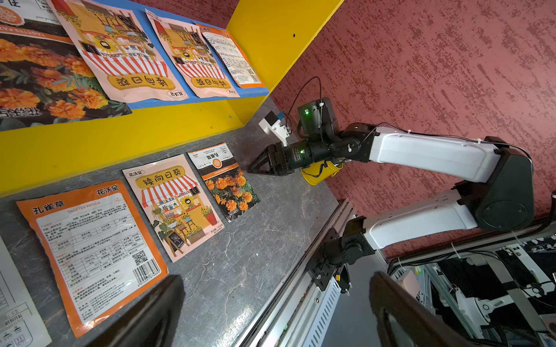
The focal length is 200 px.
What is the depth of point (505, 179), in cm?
28.8
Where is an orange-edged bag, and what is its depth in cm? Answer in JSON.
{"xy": [107, 262], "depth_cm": 27.0}
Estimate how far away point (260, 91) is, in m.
0.49
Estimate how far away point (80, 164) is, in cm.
29.7
